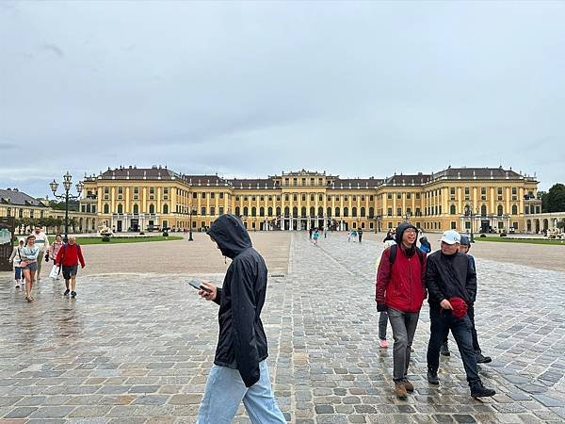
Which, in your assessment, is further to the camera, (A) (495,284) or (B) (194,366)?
(A) (495,284)

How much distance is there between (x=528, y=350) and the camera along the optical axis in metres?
6.16

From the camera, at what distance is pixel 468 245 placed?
214 inches

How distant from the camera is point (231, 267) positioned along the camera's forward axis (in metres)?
2.90

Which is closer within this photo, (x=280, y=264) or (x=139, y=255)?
(x=280, y=264)

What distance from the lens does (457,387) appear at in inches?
190

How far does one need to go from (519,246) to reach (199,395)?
1443 inches

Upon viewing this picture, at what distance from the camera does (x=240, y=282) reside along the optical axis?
2.83 meters

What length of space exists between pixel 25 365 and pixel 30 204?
271 feet

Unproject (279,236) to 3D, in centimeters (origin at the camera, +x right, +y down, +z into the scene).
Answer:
(-45, 342, 5969)

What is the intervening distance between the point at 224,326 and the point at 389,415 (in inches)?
83.4

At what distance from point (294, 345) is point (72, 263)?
648 cm

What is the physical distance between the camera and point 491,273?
1556 centimetres

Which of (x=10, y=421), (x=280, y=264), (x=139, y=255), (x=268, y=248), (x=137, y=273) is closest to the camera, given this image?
(x=10, y=421)

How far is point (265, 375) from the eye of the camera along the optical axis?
118 inches

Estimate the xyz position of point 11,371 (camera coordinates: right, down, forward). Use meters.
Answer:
(-3.26, 1.92, 5.25)

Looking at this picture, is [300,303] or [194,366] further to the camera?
[300,303]

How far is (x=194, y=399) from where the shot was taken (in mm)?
4461

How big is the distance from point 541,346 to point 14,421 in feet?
21.7

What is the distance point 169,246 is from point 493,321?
2922 centimetres

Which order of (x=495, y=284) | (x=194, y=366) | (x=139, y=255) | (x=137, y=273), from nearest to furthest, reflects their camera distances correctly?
(x=194, y=366), (x=495, y=284), (x=137, y=273), (x=139, y=255)

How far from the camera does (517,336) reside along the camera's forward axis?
22.5 feet

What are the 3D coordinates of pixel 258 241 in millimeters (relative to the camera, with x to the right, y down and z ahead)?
(-2423, 2993, 43969)
